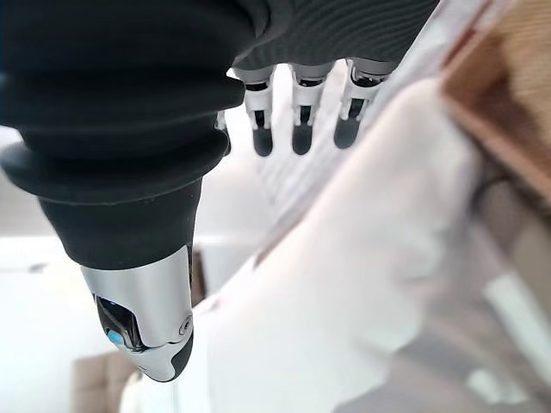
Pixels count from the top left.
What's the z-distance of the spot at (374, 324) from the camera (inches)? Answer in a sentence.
Seen from the camera, the spot at (374, 324) lies at a depth of 13.6 inches.
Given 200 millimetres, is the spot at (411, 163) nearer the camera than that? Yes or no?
No.
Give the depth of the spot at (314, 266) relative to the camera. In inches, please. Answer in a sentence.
The spot at (314, 266) lies at roughly 16.5 inches from the camera.
